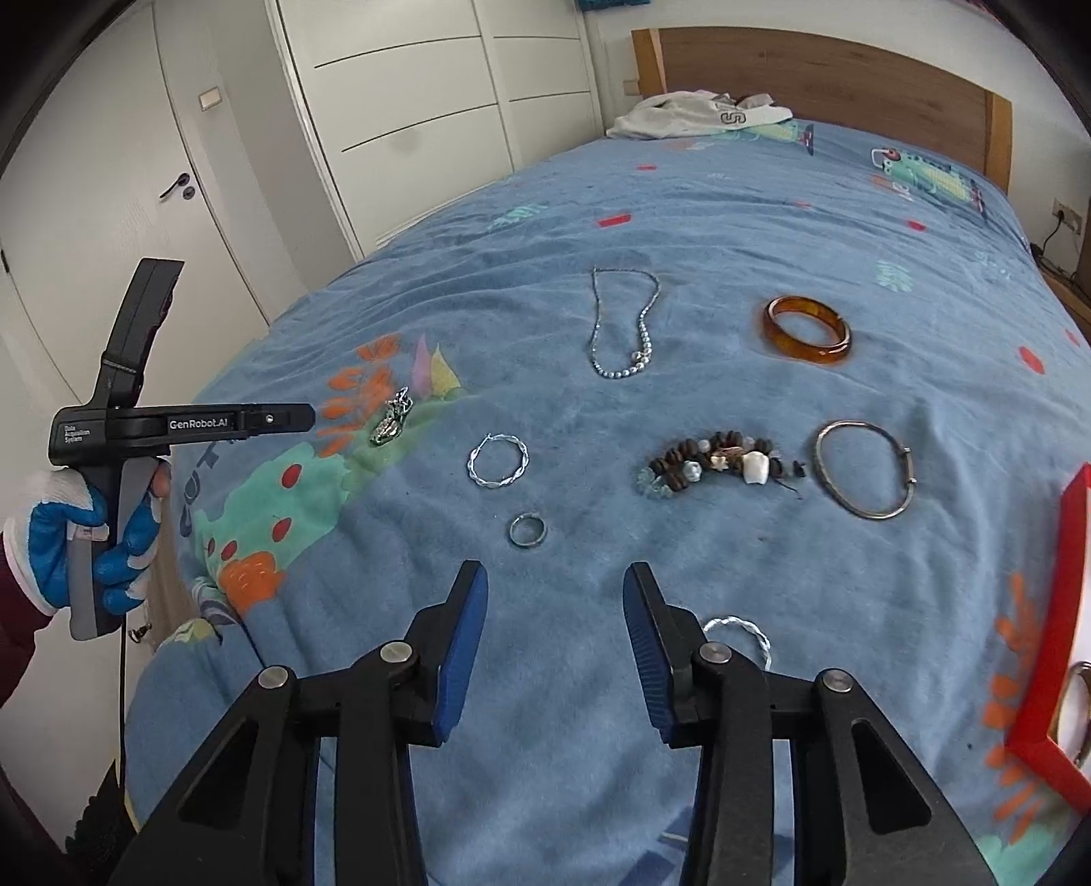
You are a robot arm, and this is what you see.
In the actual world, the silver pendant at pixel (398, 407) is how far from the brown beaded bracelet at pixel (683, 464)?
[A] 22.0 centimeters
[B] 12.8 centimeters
A
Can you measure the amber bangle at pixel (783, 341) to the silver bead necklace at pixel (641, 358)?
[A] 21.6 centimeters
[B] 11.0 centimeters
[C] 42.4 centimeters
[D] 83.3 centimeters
B
